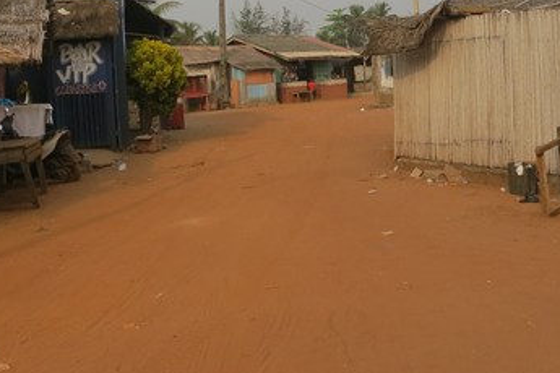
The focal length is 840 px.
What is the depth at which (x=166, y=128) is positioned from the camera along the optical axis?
29.4 m

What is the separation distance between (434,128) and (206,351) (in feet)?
28.3

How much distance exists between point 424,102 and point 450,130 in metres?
0.82

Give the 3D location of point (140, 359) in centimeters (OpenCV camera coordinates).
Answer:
(-93, 116, 591)

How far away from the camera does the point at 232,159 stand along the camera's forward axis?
1905 centimetres

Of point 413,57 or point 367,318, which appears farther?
point 413,57

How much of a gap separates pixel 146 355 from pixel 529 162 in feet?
23.9

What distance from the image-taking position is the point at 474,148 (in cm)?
1282

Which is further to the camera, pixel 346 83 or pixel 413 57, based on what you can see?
pixel 346 83

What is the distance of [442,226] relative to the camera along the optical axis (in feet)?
32.8

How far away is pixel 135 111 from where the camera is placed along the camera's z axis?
1163 inches

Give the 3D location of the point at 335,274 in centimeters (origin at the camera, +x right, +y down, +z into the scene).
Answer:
(52, 82, 797)

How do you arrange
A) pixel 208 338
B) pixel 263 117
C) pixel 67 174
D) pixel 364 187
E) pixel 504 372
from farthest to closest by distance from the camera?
pixel 263 117 > pixel 67 174 > pixel 364 187 > pixel 208 338 > pixel 504 372

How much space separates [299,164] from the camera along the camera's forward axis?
17447 millimetres

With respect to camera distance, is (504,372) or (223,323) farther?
(223,323)

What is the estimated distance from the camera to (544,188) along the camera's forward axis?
10231mm

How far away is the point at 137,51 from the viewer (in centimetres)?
2336

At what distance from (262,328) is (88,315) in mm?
1577

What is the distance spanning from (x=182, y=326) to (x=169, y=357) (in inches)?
28.4

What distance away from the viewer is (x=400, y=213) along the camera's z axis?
11.1m

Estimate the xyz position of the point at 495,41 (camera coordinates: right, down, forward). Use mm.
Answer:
(3182, -2137, 12137)

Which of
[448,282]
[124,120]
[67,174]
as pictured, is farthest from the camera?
[124,120]

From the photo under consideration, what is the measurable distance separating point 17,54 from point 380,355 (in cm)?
941
